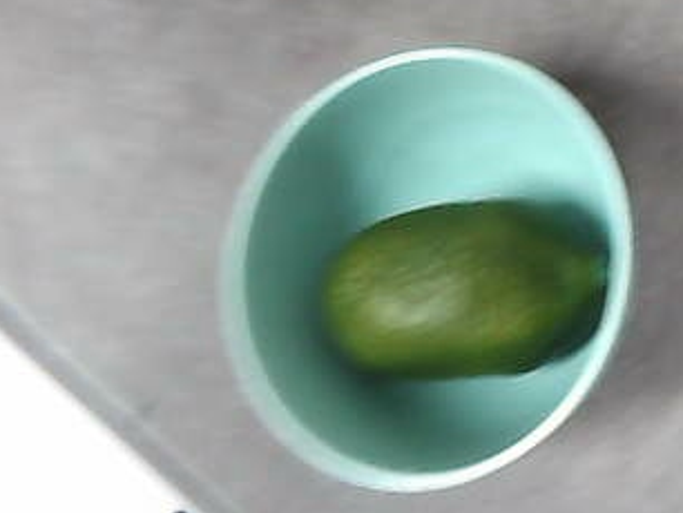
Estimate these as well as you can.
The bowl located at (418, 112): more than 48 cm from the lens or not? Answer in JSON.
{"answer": false}
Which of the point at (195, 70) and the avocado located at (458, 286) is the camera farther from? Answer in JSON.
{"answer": "point at (195, 70)"}
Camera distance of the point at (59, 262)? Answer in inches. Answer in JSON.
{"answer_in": 16.5}
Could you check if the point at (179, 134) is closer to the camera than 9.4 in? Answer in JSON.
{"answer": false}
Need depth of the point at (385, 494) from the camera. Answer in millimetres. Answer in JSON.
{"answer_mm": 332}
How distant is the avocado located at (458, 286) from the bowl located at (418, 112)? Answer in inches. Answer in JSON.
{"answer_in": 2.4}
